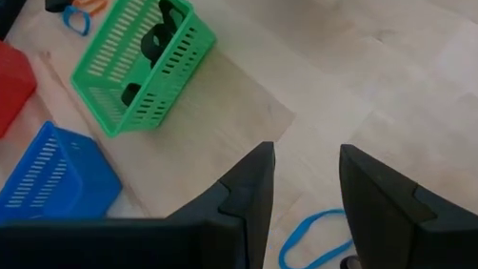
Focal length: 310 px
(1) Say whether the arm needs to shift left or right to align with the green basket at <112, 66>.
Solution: left
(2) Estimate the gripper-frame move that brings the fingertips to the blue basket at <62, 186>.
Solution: left: 0.296 m, down: 0.187 m, forward: 0.239 m
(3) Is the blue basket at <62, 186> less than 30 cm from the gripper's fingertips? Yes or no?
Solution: no
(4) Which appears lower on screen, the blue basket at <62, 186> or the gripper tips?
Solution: the blue basket at <62, 186>
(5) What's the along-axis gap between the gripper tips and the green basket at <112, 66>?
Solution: about 0.261 m
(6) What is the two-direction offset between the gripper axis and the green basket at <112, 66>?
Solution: left: 0.211 m, down: 0.032 m
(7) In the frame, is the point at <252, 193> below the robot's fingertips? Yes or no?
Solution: yes
